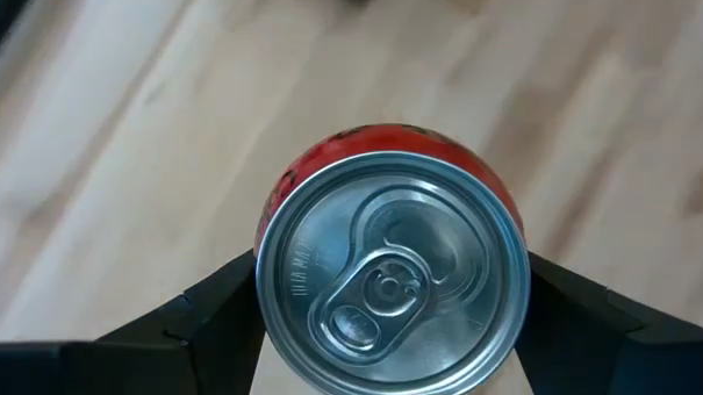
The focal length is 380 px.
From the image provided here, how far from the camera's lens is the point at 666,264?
0.256 meters

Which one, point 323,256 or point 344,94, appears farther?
point 344,94

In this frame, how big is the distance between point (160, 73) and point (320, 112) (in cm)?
11.2

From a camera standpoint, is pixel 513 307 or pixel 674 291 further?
pixel 674 291

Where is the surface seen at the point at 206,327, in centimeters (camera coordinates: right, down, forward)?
(-2.5, 2.3, 6.6)

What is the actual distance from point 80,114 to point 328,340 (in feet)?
0.873

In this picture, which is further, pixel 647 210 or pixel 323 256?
pixel 647 210

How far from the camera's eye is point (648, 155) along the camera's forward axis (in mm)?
259

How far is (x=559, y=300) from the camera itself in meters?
0.076

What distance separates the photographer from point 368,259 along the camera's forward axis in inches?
2.92

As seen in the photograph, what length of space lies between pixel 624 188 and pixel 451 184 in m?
0.251

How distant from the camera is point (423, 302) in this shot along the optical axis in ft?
0.248

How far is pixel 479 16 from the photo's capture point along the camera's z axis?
260mm

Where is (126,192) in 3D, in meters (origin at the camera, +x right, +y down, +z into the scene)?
(-0.152, -0.004, 0.252)

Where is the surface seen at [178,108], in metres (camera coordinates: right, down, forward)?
(-0.118, -0.060, 0.255)

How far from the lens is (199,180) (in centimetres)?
25.3

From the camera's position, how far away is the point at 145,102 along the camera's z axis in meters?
0.254

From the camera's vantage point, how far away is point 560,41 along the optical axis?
261 millimetres

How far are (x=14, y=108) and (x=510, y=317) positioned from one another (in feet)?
1.073

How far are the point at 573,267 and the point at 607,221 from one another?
0.040 m

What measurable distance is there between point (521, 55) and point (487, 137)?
0.063 metres
